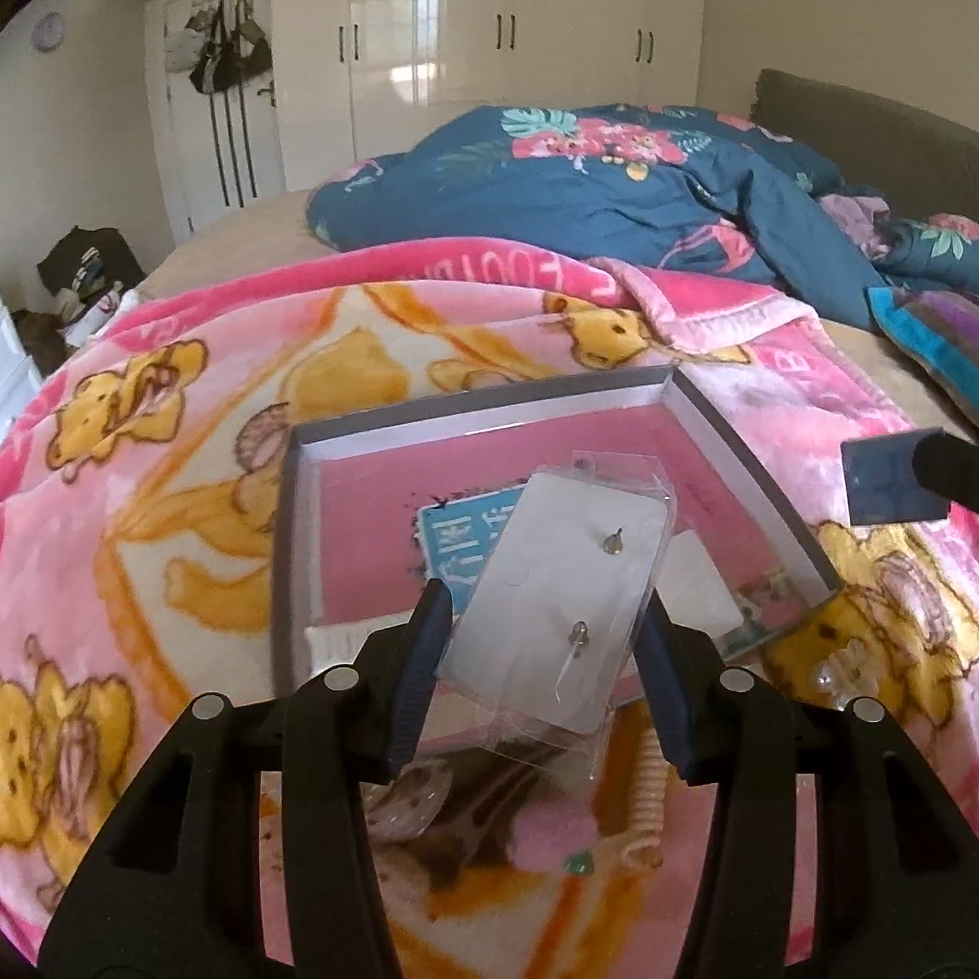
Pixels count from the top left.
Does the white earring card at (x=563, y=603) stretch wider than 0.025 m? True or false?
True
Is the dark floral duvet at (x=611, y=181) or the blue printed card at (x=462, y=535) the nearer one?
Of the blue printed card at (x=462, y=535) and the dark floral duvet at (x=611, y=181), the one nearer the lens is the blue printed card.
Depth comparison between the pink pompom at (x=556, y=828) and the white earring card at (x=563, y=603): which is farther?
From the camera's viewpoint, the farther of the pink pompom at (x=556, y=828) and the white earring card at (x=563, y=603) is the pink pompom.
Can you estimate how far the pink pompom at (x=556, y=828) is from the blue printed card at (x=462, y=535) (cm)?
The blue printed card at (x=462, y=535) and the pink pompom at (x=556, y=828) are 18 cm apart.
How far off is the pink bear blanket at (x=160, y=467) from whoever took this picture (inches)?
The pink bear blanket at (x=160, y=467) appears at a camera distance of 12 in.
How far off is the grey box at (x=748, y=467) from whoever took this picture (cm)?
From the lens, the grey box at (x=748, y=467) is about 30 cm away.
